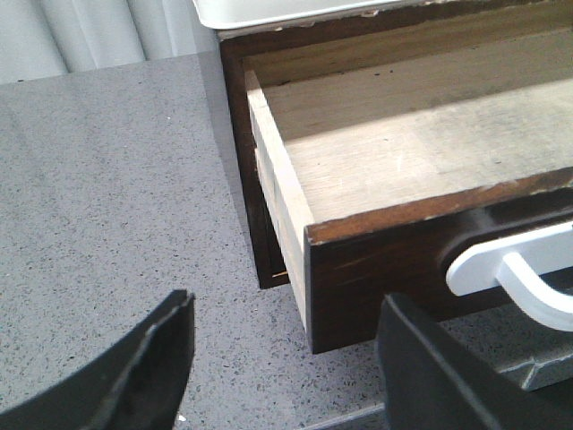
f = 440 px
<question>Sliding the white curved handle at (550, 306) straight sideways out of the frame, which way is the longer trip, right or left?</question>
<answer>Left.</answer>
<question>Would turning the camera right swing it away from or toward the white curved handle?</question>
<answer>Toward.</answer>
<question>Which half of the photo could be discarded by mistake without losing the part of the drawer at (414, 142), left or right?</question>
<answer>Left.</answer>
